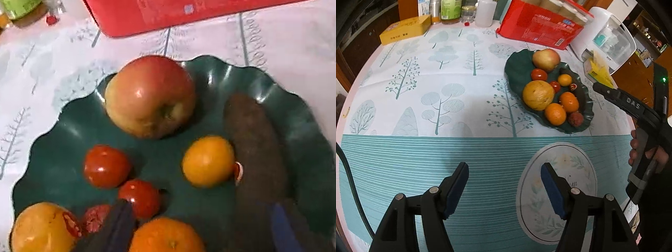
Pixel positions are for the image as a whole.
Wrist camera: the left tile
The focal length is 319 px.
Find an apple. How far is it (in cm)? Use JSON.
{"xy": [150, 95], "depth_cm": 21.9}
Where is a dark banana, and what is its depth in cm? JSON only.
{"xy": [256, 171], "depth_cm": 19.1}
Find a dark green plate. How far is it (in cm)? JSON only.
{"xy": [56, 175], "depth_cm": 24.6}
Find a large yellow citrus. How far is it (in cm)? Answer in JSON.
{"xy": [40, 244], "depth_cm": 16.5}
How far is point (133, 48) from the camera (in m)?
0.36
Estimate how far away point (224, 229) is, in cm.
20.2
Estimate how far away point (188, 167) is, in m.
0.21
